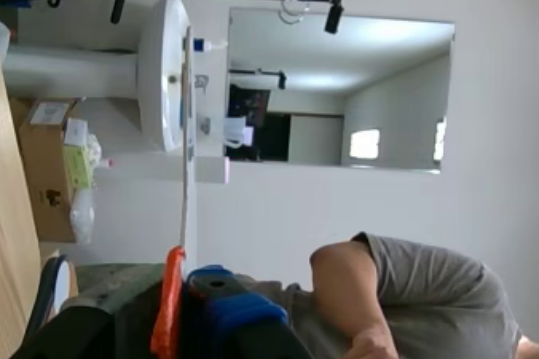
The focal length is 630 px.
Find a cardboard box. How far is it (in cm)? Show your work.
Location: (40, 134)
Edges: (47, 99), (47, 240)
Size in pixels = 240 - 99 = 141 px
True size ≈ 46.9 cm
Distance = focal length · true size / size in pixels = 630 · 46.9 / 141 = 209.6 cm
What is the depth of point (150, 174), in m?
2.215
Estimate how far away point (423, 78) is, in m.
2.290
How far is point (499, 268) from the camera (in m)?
2.295
